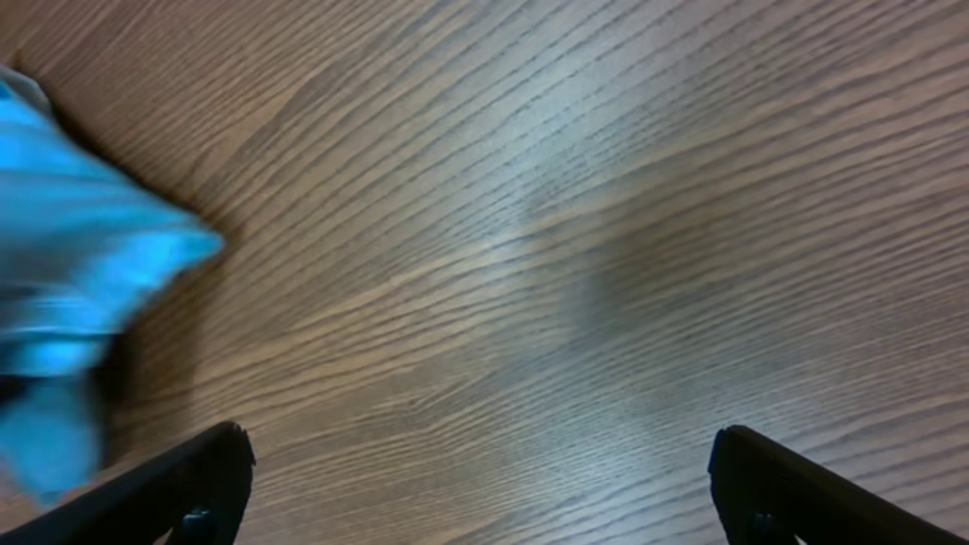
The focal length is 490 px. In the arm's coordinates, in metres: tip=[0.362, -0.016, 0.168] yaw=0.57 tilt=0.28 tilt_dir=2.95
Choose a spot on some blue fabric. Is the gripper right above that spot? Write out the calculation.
Blue fabric: at (99, 242)
Spot straight below the gripper: (550, 260)
Gap right in the image ~ -0.269 m
Gap up in the image ~ 0.003 m
Image right, in the arm's axes = (cos(yaw), sin(yaw)) = (cos(0.57), sin(0.57)) = (0.842, 0.540)
Image up, in the arm's axes = (-sin(yaw), cos(yaw)) = (-0.540, 0.842)
Move = gap right * image right + gap up * image up = -0.269 * (0.842, 0.540) + 0.003 * (-0.540, 0.842) = (-0.228, -0.143) m
Target = tip + move = (0.362, -0.016) + (-0.228, -0.143) = (0.134, -0.159) m
Distance to move = sqrt((-0.228)**2 + (-0.143)**2) = 0.269 m
Lined up (within 0.02 m)? 0.269 >= 0.02, so no
